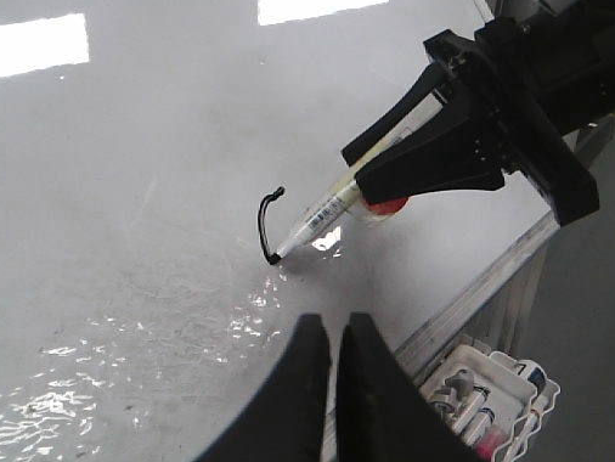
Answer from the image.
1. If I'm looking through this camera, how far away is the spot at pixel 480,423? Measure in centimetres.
Close to 55.6 centimeters.
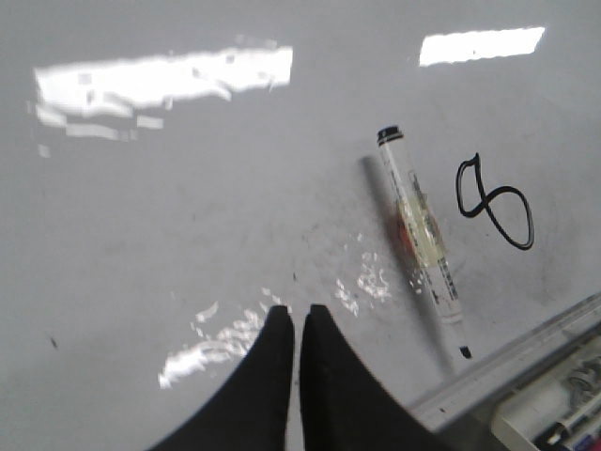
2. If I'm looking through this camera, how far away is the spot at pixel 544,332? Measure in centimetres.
Close to 32.0 centimeters.
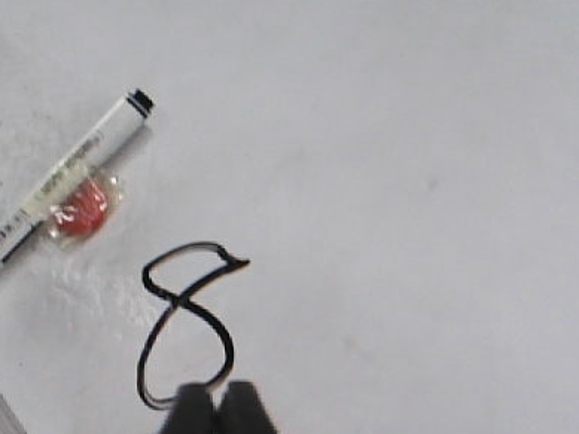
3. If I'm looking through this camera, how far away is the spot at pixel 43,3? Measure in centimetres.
Close to 42.7 centimeters.
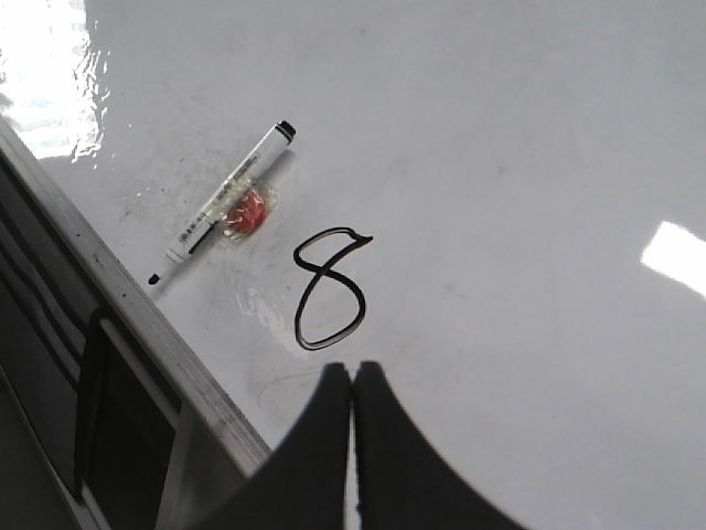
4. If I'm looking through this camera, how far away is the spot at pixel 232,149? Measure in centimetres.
Close to 40.3 centimeters.
